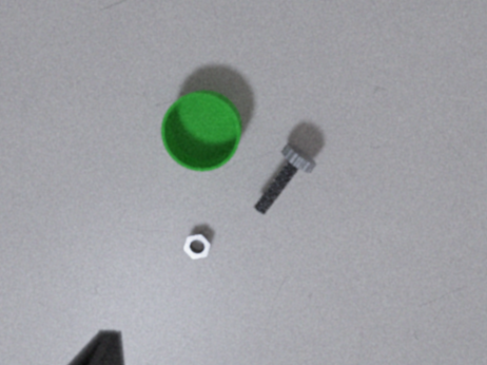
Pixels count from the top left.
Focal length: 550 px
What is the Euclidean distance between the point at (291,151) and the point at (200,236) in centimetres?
5.4
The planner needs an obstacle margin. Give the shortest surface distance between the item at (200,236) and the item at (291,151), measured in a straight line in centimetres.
2.5
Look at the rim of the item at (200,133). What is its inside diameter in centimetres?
2.8
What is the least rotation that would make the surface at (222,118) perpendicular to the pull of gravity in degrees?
0
